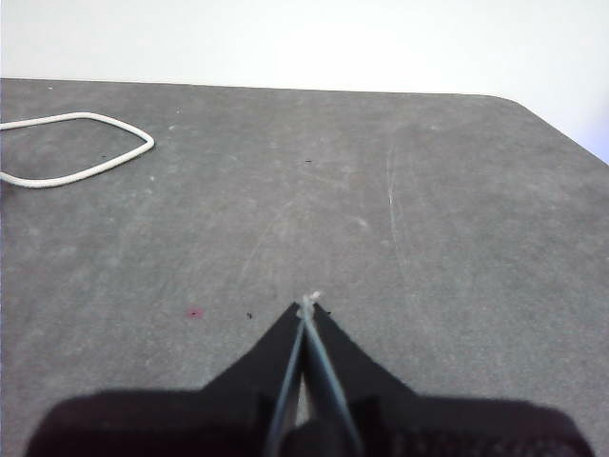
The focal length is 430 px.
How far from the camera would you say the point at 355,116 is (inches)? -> Around 24.9 inches
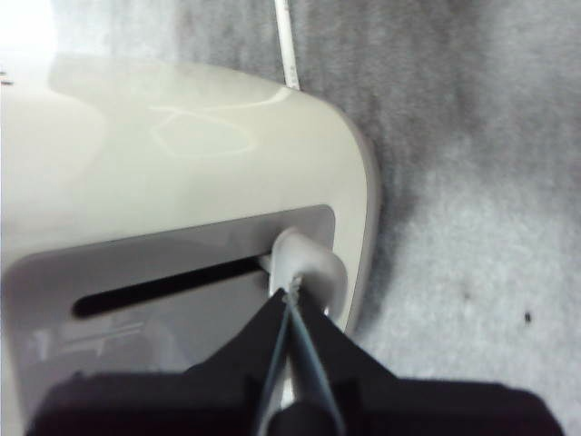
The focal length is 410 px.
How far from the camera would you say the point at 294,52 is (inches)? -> Around 9.1 inches
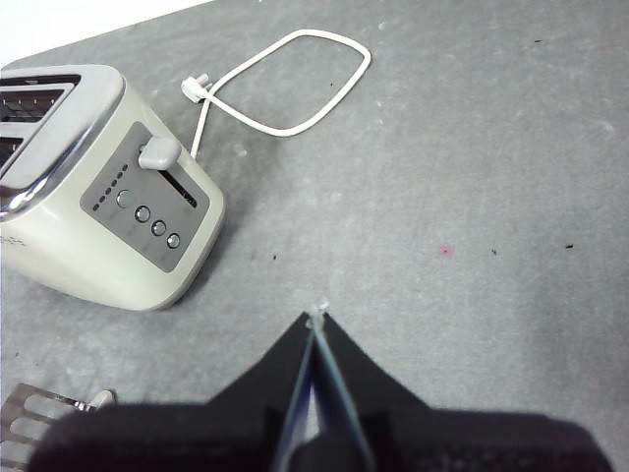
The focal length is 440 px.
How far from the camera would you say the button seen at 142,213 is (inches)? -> Around 14.1 inches
